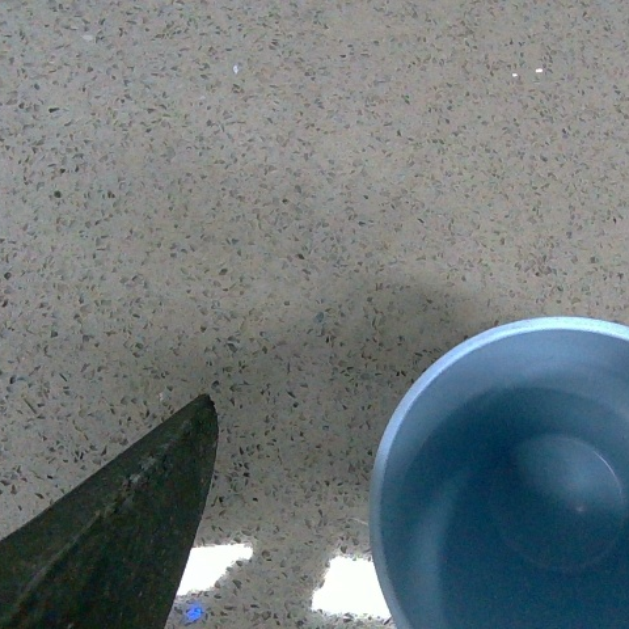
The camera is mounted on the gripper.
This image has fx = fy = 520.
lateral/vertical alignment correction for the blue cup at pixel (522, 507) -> Approximately 35 mm to the right and 70 mm down.
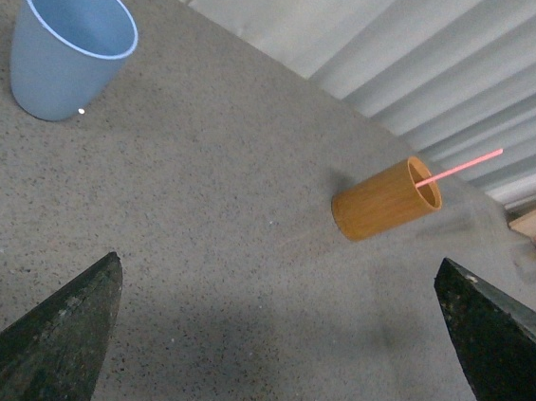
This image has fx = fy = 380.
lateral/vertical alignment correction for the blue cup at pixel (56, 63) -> Approximately 137 mm to the left and 19 mm up.
